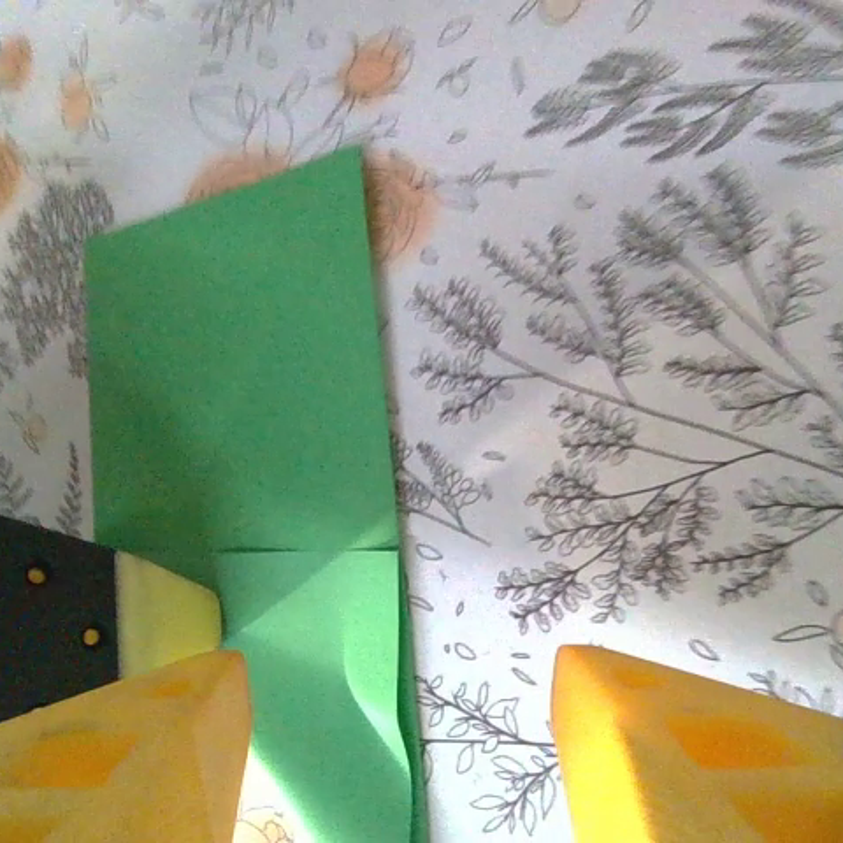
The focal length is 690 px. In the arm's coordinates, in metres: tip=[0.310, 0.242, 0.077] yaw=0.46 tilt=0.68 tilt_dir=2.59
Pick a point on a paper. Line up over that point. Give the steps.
Paper: pixel (241, 448)
Where the gripper would land: (514, 613)
Gap right in the picture ≈ -0.070 m
Gap up in the picture ≈ 0.040 m
Picture right, in the arm's axes = (cos(yaw), sin(yaw)) = (cos(0.46), sin(0.46)) = (0.896, 0.444)
Picture up, in the arm's axes = (-sin(yaw), cos(yaw)) = (-0.444, 0.896)
Move = gap right · picture right + gap up · picture up = -0.070 · (0.896, 0.444) + 0.040 · (-0.444, 0.896) = (-0.080, 0.005) m
Target = tip + move = (0.310, 0.242) + (-0.080, 0.005) = (0.230, 0.247) m
Distance to move = √((-0.080)² + 0.005²) = 0.080 m
Lined up before the move (within 0.02 m)? 0.080 ≥ 0.02, so no
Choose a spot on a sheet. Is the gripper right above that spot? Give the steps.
Sheet: pixel (733, 359)
Where the gripper would land: (514, 613)
Gap right in the picture ≈ 0.049 m
Gap up in the picture ≈ 0.053 m
Picture right, in the arm's axes = (cos(yaw), sin(yaw)) = (cos(0.46), sin(0.46)) = (0.896, 0.444)
Picture up, in the arm's axes = (-sin(yaw), cos(yaw)) = (-0.444, 0.896)
Move = gap right · picture right + gap up · picture up = 0.049 · (0.896, 0.444) + 0.053 · (-0.444, 0.896) = (0.020, 0.069) m
Target = tip + move = (0.310, 0.242) + (0.020, 0.069) = (0.330, 0.311) m
Distance to move = √(0.020² + 0.069²) = 0.072 m
Lined up (within 0.02 m)? 0.072 ≥ 0.02, so no
